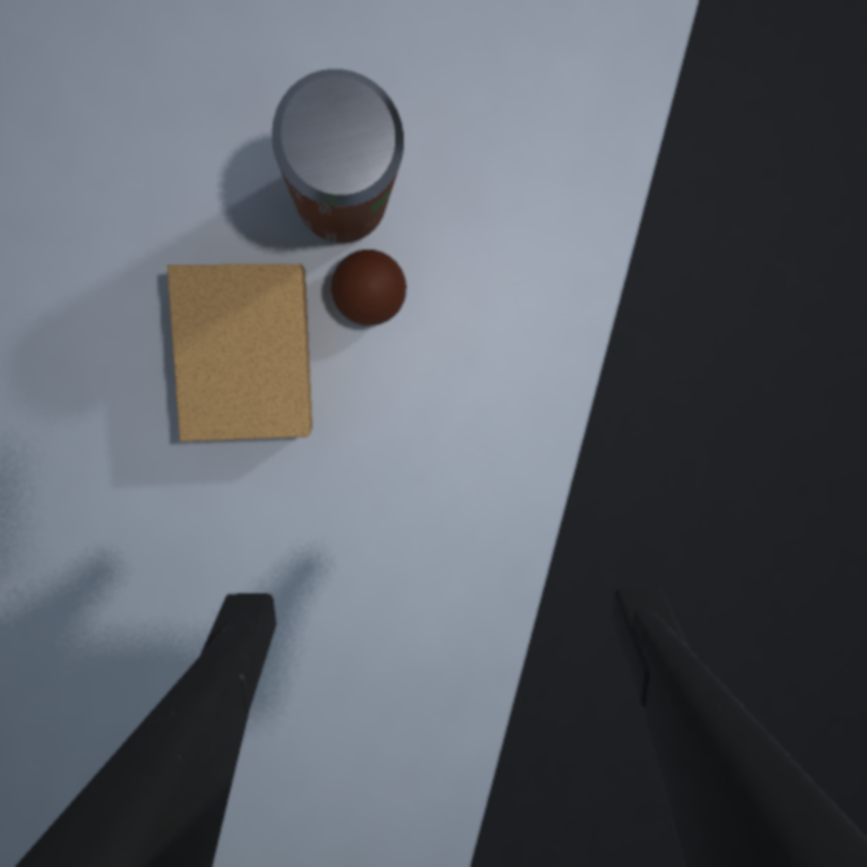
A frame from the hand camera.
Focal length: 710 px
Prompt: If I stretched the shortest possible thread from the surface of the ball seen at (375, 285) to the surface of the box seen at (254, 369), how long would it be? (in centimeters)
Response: 1.5 centimetres

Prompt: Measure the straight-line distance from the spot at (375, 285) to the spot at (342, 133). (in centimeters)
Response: 10.7 centimetres

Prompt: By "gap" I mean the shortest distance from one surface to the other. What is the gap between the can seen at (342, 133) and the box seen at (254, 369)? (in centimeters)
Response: 2.0 centimetres

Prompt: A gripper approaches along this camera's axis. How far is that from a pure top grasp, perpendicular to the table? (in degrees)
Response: 11 degrees

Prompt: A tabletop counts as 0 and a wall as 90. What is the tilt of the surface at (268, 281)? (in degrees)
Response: 0 degrees

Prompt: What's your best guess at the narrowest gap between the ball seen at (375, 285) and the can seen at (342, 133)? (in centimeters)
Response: 0.7 centimetres

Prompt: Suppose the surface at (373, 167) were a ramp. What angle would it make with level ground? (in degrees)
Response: 1 degree

